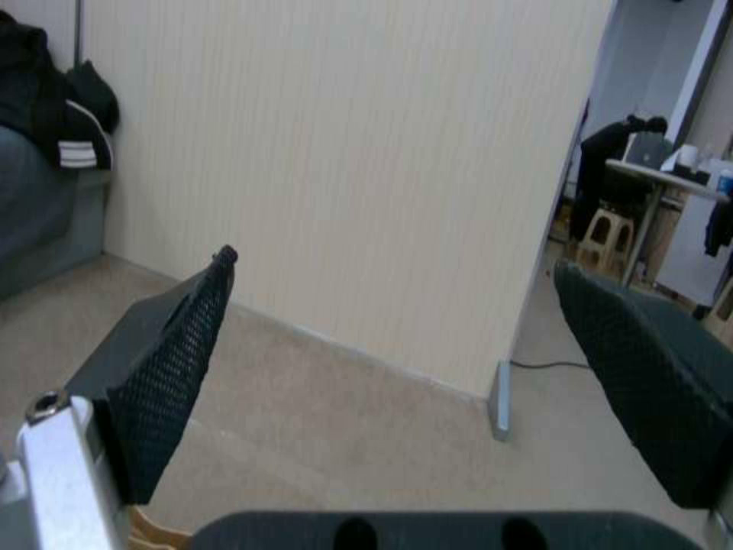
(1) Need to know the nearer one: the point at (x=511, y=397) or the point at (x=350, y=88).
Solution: The point at (x=350, y=88).
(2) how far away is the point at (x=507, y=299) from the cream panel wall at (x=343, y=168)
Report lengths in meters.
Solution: 0.526 m.
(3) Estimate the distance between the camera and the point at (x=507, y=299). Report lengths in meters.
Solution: 1.042 m.
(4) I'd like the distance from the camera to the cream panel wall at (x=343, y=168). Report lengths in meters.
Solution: 1.017 m.
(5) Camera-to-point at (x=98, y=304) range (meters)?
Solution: 0.941 m.
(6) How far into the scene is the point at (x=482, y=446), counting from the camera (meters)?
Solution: 0.933 m.
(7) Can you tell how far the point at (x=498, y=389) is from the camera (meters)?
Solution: 1.033 m.
